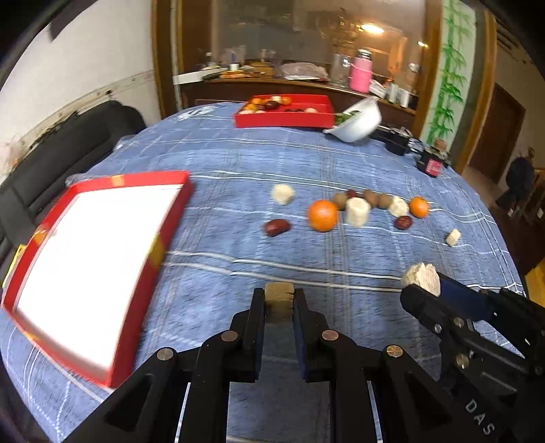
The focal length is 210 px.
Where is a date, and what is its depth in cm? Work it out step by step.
Location: (275, 226)
Endpoints: (264, 231), (288, 222)
Size in the image = sqrt((288 - 264)^2 + (231 - 222)^2) = 26 px
Real size: about 2.7 cm
Depth = focal length * real size / size in the image = 210 * 2.7 / 26 = 21.8 cm
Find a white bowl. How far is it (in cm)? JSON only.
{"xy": [356, 128], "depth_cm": 34.6}
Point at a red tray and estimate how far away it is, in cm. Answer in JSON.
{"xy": [322, 119], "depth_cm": 40.4}
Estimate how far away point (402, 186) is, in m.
0.30
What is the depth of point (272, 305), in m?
0.11
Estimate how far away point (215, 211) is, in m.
0.24
